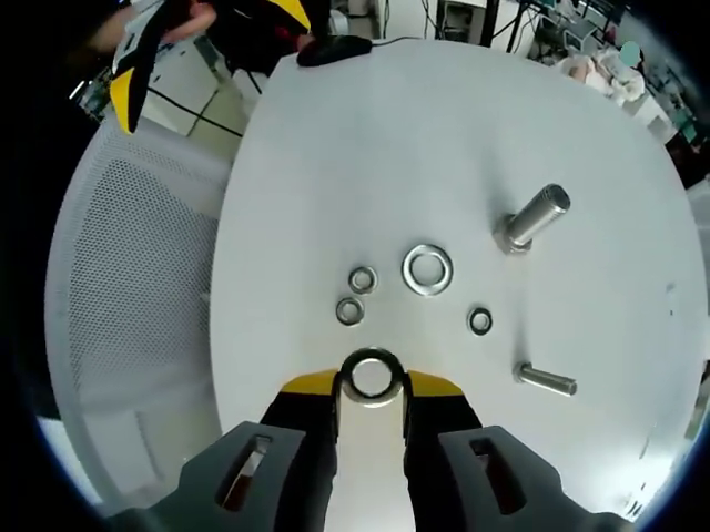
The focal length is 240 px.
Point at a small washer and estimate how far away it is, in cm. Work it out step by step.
Position in the image: (358, 287)
Edge pixels: (348, 280), (376, 280)
Size in pixels = 376 - 348 = 28 px
Actual size ≈ 1.9 cm
Depth = focal length × actual size / size in pixels = 240 × 1.9 / 28 = 16.3 cm
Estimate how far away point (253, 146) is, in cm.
21.0
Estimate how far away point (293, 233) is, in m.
0.18
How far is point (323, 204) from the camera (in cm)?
18.1
